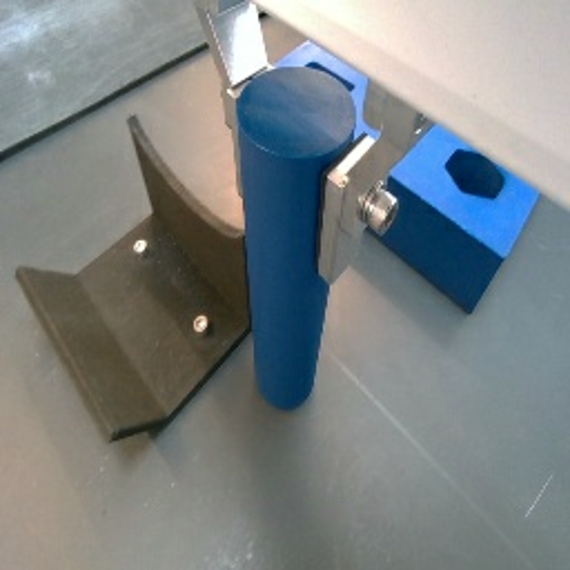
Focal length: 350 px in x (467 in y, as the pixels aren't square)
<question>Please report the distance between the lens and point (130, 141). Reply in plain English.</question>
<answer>Approximately 0.348m.</answer>
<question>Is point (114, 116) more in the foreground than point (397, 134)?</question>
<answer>No</answer>
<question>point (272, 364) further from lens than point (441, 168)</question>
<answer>No</answer>
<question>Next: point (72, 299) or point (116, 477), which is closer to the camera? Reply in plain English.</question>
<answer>It's point (116, 477).</answer>
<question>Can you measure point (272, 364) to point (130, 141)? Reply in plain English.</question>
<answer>0.259m or so.</answer>
